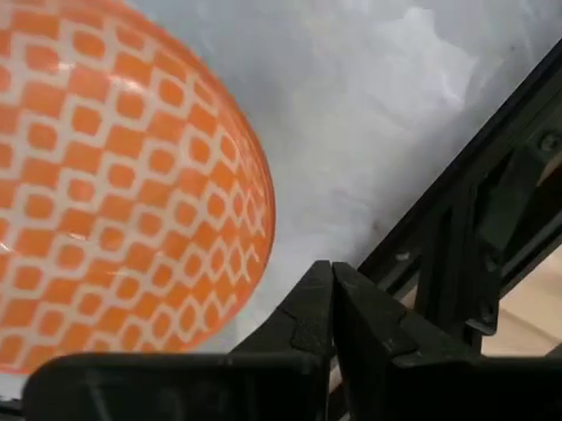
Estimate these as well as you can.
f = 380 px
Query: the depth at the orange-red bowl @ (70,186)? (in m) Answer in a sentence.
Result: The camera sees the orange-red bowl @ (70,186) at a depth of 0.147 m.
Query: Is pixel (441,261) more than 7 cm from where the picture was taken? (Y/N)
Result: Y
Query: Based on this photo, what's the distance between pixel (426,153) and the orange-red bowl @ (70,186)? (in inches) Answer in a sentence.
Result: Measured point to point, pixel (426,153) and the orange-red bowl @ (70,186) are 6.0 in apart.
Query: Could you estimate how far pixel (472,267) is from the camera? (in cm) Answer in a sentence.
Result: Pixel (472,267) has a depth from the camera of 15.3 cm.
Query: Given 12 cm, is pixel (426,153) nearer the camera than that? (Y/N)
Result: N
